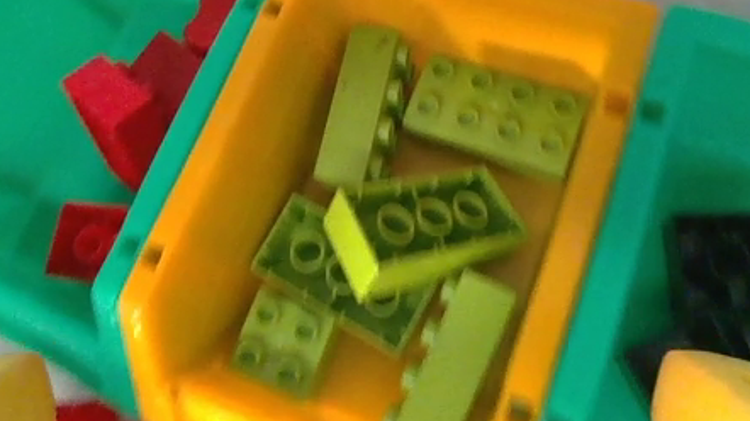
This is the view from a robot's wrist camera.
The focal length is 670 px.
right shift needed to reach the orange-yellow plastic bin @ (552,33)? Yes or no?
Yes.
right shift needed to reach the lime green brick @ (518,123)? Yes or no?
Yes.
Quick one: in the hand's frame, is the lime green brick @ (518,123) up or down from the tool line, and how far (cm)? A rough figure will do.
3 cm down.
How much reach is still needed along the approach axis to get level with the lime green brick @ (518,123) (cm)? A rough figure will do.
Roughly 15 cm.
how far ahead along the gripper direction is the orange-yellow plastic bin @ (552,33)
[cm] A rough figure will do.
Roughly 14 cm.
